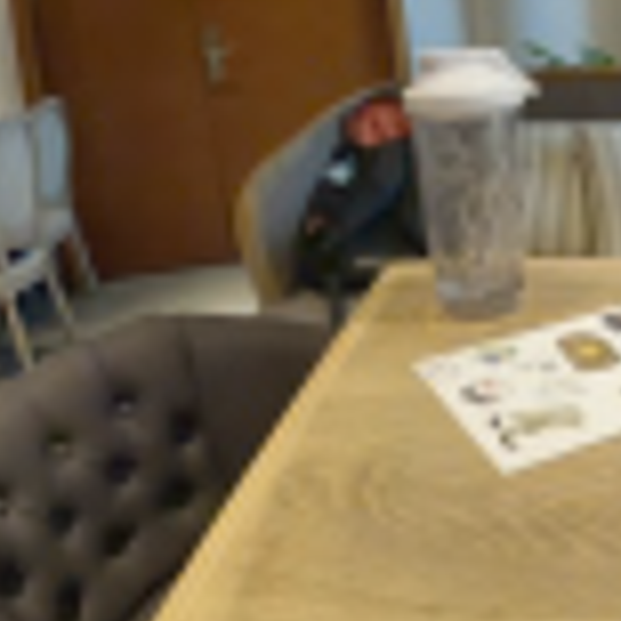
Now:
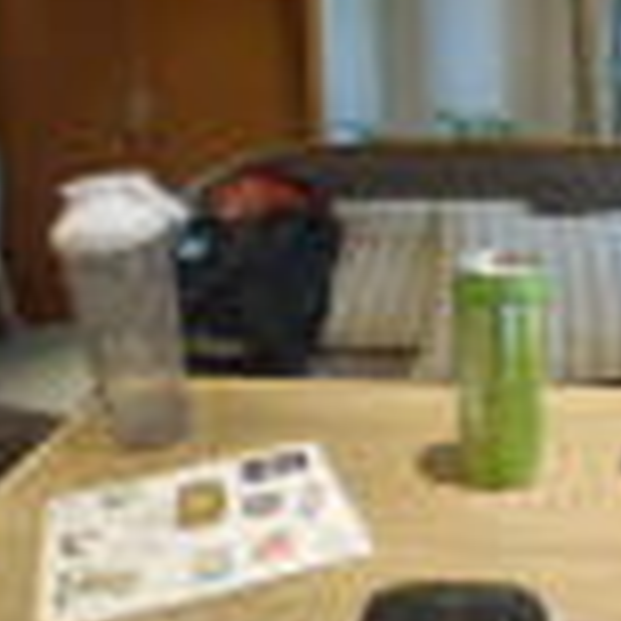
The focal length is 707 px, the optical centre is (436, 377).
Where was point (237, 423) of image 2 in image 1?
[562, 291]
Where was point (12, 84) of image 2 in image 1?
[76, 40]
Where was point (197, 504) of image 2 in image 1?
[585, 351]
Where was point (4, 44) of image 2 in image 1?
[65, 1]
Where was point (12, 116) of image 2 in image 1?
[77, 74]
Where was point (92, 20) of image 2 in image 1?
out of view
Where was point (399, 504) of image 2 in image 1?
out of view
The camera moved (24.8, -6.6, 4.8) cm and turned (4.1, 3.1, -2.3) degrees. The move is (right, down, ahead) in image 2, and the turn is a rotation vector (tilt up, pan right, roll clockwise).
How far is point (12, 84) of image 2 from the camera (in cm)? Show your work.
Match in image 1: (76, 40)
Lens distortion: too large to triangulate
Estimated depth ≈ 277.7 cm
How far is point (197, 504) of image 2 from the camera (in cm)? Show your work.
Match in image 1: (585, 351)
Lens distortion: too large to triangulate
Estimated depth ≈ 46.9 cm
